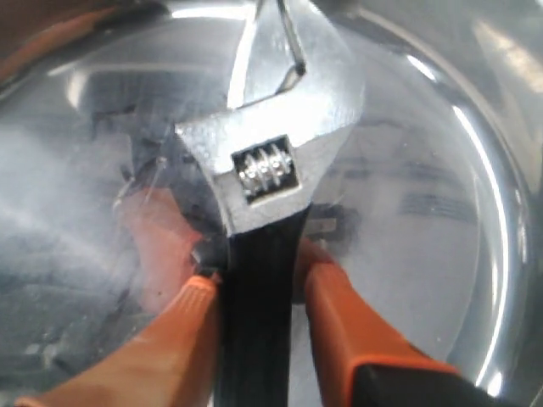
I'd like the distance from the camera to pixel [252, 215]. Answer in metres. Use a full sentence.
The distance between the lens and pixel [252, 215] is 0.103 m.
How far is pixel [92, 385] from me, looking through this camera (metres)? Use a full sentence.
The depth of pixel [92, 385] is 0.063 m.
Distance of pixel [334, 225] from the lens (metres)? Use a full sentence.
Pixel [334, 225] is at a depth of 0.133 m.
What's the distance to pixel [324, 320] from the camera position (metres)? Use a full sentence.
The range from the camera to pixel [324, 320] is 0.102 m.
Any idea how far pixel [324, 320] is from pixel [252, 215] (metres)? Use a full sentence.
The segment joining pixel [324, 320] and pixel [252, 215] has a length of 0.031 m.
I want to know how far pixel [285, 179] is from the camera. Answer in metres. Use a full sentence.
From the viewpoint of this photo, pixel [285, 179] is 0.104 m away.
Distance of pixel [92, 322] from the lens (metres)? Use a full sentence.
Looking through the camera, pixel [92, 322] is about 0.121 m away.
